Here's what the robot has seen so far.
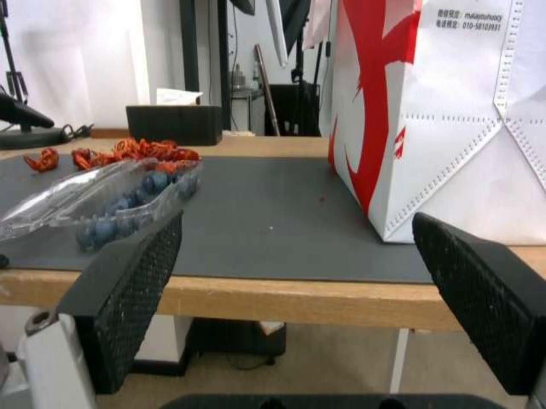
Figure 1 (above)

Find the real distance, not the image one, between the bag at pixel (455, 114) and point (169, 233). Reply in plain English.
Close to 26.2 centimetres.
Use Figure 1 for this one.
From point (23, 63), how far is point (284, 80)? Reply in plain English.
Approximately 220.4 centimetres.
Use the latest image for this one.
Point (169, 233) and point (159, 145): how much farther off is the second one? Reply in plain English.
44.3 centimetres farther.
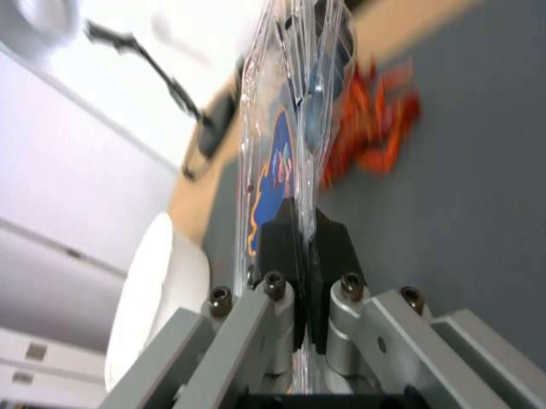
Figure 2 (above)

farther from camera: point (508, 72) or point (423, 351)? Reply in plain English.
That's point (508, 72).
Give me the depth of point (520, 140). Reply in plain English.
20.5 centimetres or so.
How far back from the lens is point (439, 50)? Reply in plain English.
28.9 centimetres or so.
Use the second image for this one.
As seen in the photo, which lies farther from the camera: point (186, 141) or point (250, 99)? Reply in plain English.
That would be point (186, 141).
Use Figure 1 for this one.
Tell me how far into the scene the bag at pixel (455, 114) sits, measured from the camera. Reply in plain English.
The bag at pixel (455, 114) sits about 25.0 centimetres away.
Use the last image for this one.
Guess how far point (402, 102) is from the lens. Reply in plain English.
Roughly 27.2 centimetres.
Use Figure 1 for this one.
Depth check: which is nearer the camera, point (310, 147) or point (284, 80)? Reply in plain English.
That's point (310, 147).
